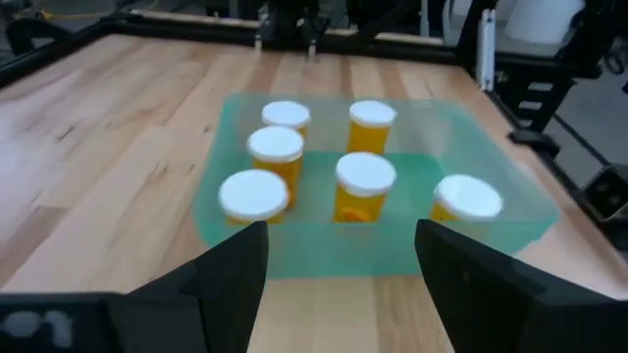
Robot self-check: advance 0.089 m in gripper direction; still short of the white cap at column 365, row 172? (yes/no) yes
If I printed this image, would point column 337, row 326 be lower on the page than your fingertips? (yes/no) Yes.
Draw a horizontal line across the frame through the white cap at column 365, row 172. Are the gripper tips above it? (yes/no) No.
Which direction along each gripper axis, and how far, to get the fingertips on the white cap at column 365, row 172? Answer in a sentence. In the end effector's own frame, reaching the white cap at column 365, row 172 takes a move of 2.8 cm right, 2.4 cm down and 14.1 cm forward.
